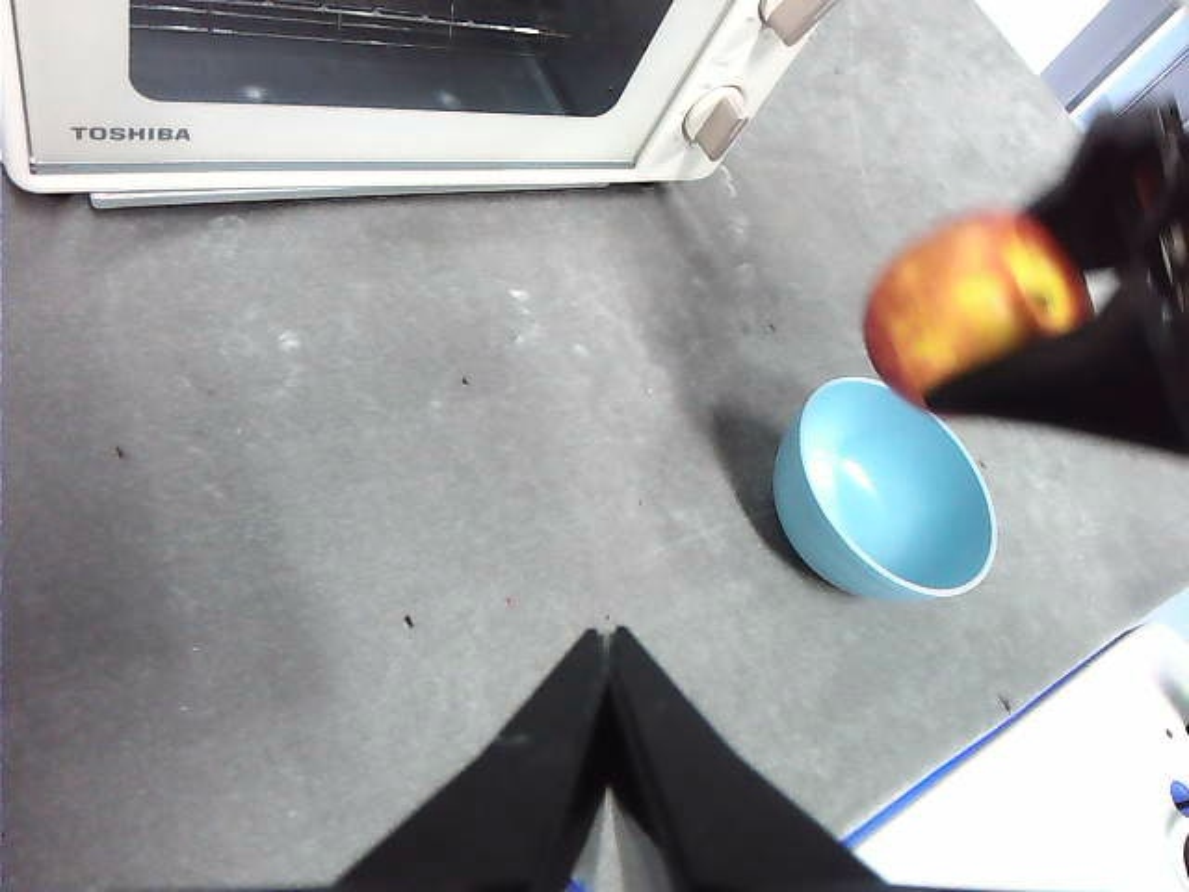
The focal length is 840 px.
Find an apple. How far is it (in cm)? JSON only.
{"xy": [989, 283], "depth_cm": 28.3}
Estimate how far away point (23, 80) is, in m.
0.30
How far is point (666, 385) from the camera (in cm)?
47.0
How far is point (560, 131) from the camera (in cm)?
45.5
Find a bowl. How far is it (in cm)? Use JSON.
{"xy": [885, 510], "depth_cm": 48.0}
